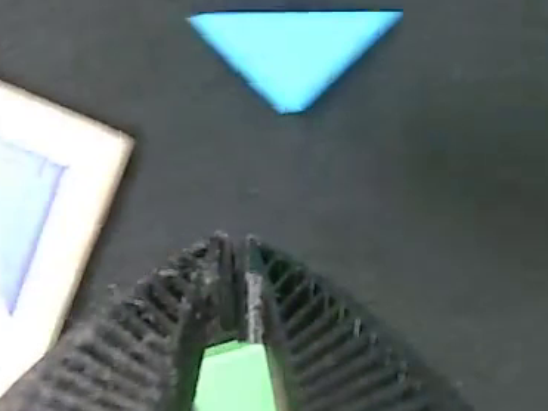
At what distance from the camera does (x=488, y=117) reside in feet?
0.560

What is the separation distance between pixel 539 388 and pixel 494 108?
0.082 meters

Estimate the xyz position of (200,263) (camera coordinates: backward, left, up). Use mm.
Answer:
(-121, 13, -11)

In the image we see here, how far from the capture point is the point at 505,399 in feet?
0.630

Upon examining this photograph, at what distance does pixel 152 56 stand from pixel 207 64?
1.4 cm

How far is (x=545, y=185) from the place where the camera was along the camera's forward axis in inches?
6.91

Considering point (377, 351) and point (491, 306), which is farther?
point (491, 306)

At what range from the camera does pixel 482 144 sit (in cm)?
17.3

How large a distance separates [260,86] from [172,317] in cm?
7.4

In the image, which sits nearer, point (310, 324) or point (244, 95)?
point (310, 324)

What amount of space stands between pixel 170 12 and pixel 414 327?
10.7 cm

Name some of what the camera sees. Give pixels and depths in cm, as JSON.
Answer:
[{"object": "light blue triangle", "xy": [293, 51], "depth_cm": 16.0}]

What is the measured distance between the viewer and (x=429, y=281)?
0.600 feet

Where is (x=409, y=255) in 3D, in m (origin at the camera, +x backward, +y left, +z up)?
(-0.181, -0.037, -0.013)

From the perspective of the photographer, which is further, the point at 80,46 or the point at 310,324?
the point at 80,46

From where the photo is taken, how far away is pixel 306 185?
17.6 cm

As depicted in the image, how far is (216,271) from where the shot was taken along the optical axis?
0.121 meters

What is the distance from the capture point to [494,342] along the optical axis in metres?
0.188
